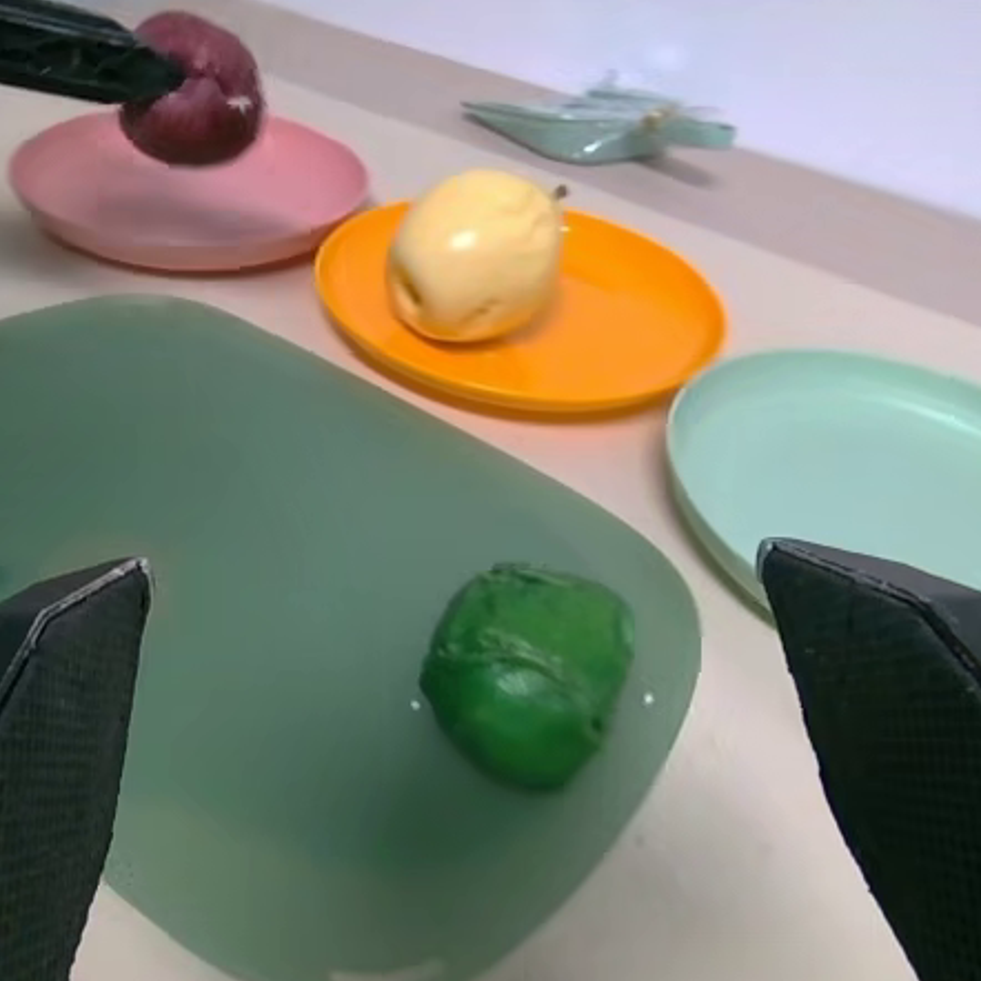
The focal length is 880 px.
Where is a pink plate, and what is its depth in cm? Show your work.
Location: (256, 209)
Edge pixels: (11, 186), (364, 199)
Apparent size = sqrt((364 - 11)^2 + (199 - 186)^2) = 353 px
Real size ≈ 18.5 cm
Distance = focal length * real size / apparent size = 880 * 18.5 / 353 = 46.1 cm
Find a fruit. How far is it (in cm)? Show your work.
Location: (473, 263)
Edge pixels: (465, 341), (484, 168)
Apparent size = sqrt((484 - 465)^2 + (341 - 168)^2) = 174 px
Real size ≈ 7.5 cm
Distance = focal length * real size / apparent size = 880 * 7.5 / 174 = 37.9 cm
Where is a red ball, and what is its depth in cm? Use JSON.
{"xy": [200, 125], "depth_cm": 33.7}
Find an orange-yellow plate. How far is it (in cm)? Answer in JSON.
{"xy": [631, 329], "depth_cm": 42.0}
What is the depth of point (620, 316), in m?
0.43
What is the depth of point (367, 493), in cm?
31.8
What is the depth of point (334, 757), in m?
0.24
